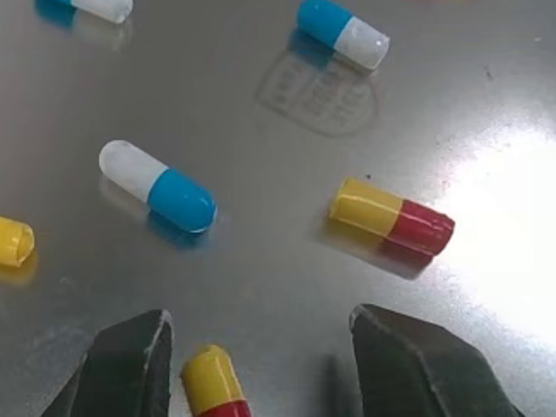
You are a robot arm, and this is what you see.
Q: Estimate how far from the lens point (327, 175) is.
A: around 0.125 m
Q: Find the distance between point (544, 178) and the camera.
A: around 0.133 m
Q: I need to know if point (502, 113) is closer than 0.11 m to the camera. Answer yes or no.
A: no
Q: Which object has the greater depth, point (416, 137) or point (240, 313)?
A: point (416, 137)
